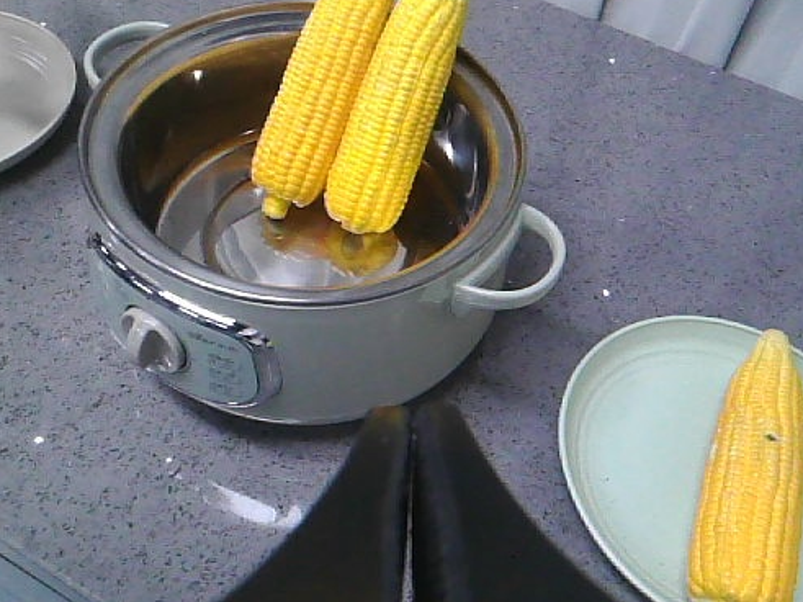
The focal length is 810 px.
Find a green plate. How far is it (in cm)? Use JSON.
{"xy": [643, 395], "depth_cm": 50.0}
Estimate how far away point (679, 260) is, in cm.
58.7
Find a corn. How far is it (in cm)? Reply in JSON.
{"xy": [753, 493], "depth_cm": 42.0}
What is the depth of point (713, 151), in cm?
67.0
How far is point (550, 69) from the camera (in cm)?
71.9
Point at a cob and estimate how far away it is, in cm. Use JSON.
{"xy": [303, 130], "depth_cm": 46.6}
